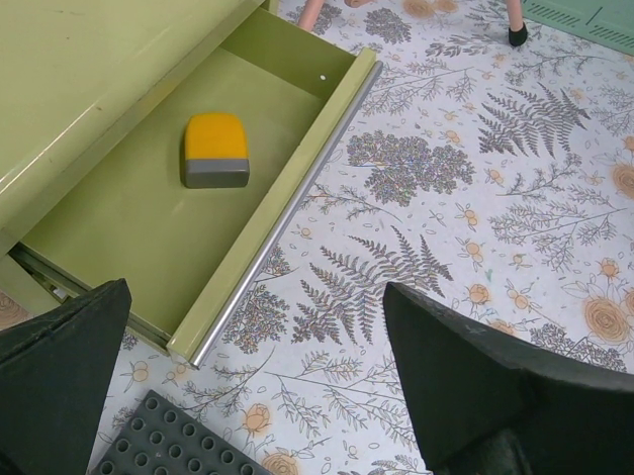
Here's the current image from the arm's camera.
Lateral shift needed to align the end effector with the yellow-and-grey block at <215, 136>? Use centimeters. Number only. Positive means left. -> +2.9
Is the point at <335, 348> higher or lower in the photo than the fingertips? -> lower
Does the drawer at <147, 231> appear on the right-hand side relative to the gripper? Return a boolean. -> false
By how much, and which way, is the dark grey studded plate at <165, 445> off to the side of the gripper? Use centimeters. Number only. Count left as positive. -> +6.4
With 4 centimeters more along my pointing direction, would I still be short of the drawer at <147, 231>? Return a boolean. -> true
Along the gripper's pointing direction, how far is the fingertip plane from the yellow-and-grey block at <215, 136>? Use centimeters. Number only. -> 16.5
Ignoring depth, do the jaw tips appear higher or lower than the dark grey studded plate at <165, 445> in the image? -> higher
